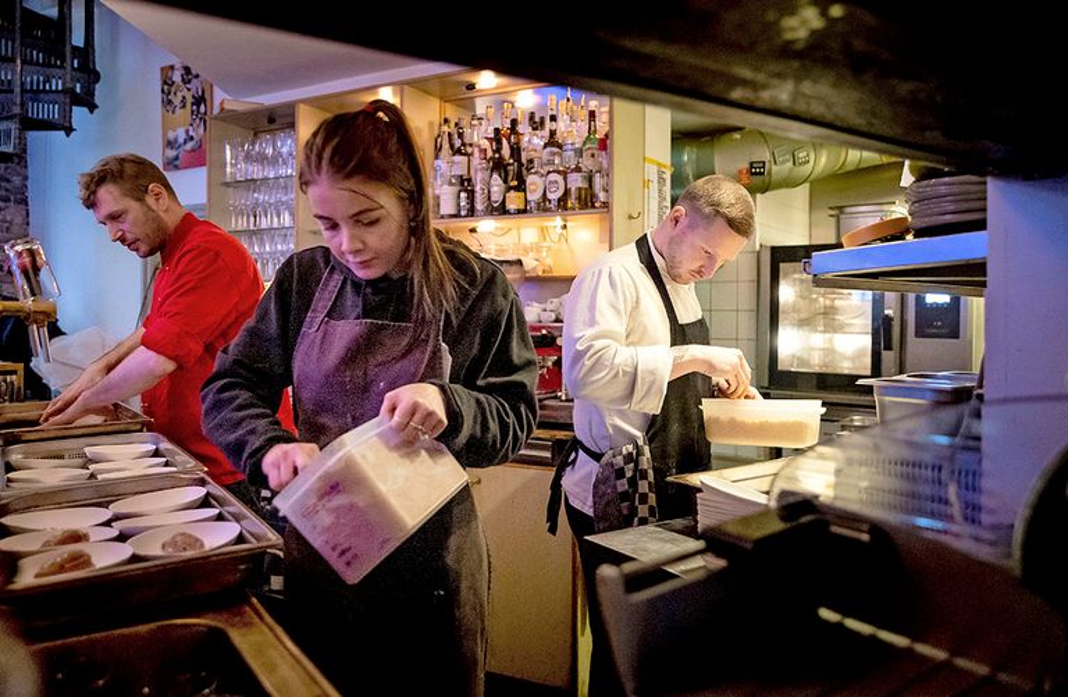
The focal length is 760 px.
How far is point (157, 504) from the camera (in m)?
1.624
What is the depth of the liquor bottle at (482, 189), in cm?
388.7
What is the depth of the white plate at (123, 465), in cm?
195.6
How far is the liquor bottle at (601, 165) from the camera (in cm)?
359.3
